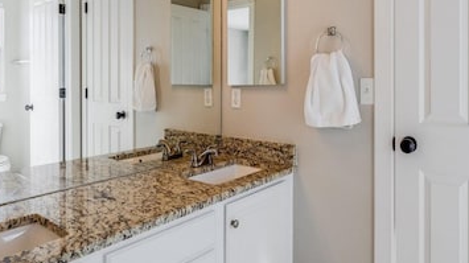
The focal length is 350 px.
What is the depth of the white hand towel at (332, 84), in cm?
152.7
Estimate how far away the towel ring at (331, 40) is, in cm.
162.4
